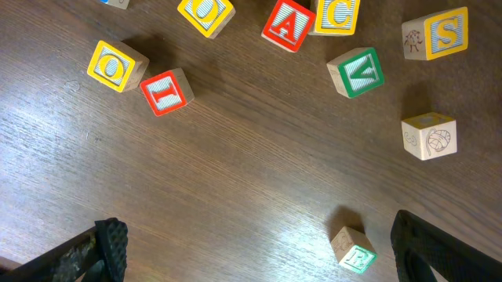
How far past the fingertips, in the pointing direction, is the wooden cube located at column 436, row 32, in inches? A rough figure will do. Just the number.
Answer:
5
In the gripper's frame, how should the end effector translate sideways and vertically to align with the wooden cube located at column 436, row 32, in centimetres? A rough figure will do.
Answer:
right 14 and up 6
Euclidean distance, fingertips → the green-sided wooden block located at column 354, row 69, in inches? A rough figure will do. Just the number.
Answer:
6
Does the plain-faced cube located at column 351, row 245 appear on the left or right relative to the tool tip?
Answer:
right
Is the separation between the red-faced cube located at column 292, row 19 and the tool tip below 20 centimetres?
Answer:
Yes
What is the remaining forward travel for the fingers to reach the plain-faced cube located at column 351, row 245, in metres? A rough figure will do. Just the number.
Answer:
0.11
